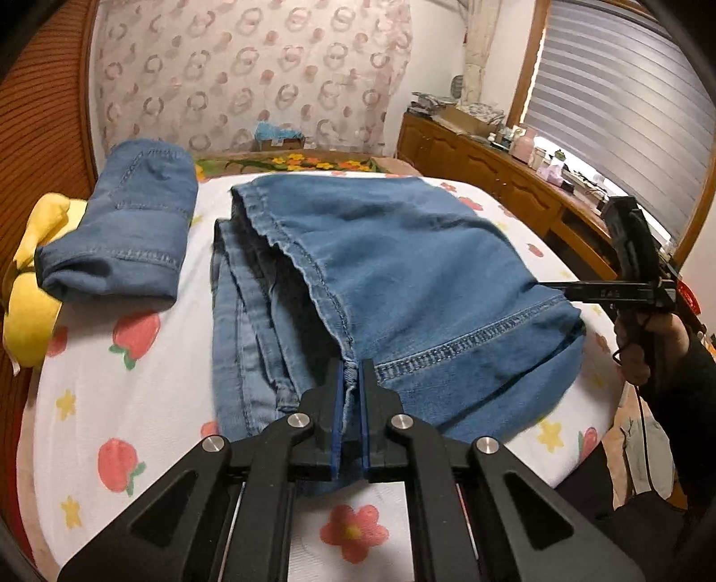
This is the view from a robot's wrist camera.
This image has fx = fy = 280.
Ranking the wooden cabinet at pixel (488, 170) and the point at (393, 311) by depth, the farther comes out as the wooden cabinet at pixel (488, 170).
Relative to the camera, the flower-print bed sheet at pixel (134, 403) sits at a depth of 12.2 cm.
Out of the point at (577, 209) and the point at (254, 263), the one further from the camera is the point at (577, 209).
